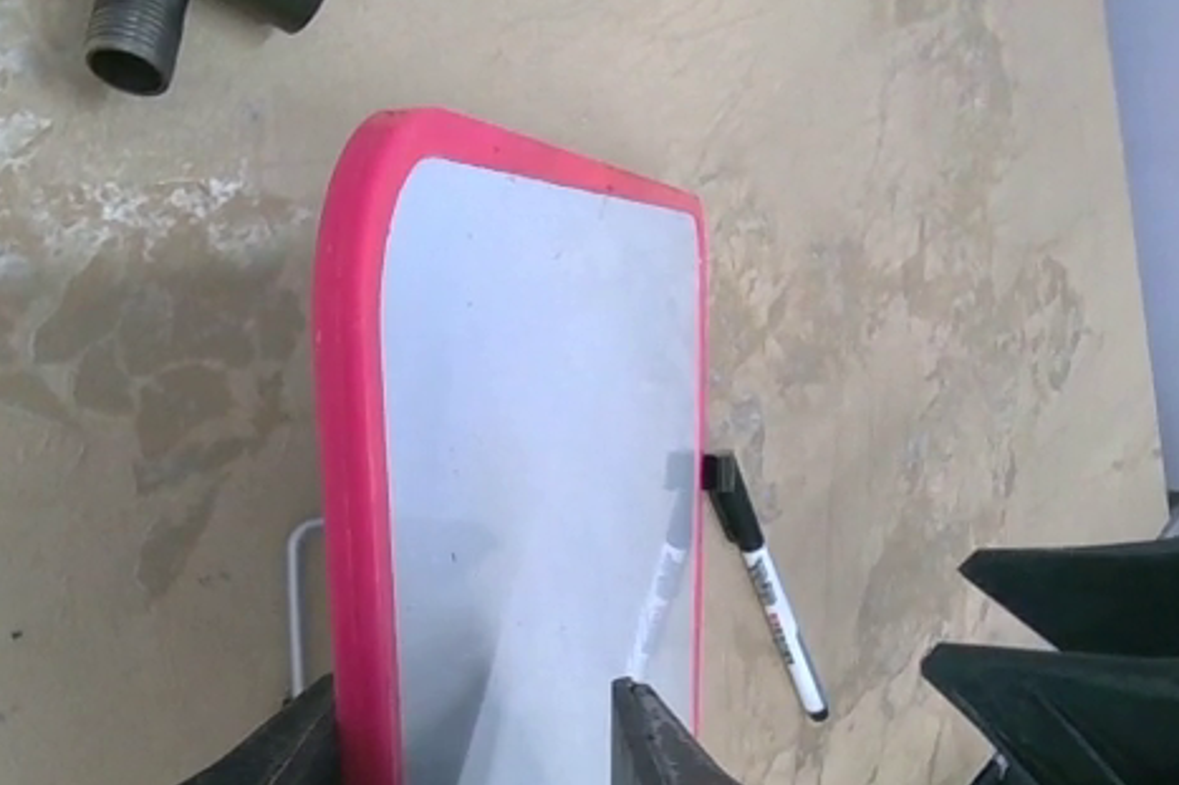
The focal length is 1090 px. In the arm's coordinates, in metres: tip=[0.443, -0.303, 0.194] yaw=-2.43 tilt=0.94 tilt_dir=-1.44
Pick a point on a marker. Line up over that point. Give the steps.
Marker: at (776, 614)
Spot straight below the gripper: (102, 556)
Offset right in the image: about 0.277 m
Offset up in the image: about -0.046 m
Image right, in the arm's axes = (cos(yaw), sin(yaw)) = (cos(-2.43), sin(-2.43)) = (-0.757, -0.653)
Image up, in the arm's axes = (-sin(yaw), cos(yaw)) = (0.653, -0.757)
Move = offset right * image right + offset up * image up = 0.277 * (-0.757, -0.653) + (-0.046) * (0.653, -0.757) = (-0.240, -0.146) m
Goal = tip + move = (0.443, -0.303) + (-0.240, -0.146) = (0.203, -0.449) m
Length of the move = sqrt((-0.240)^2 + (-0.146)^2) = 0.281 m
Lined up before moving (within 0.02 m)? 0.281 >= 0.02, so no
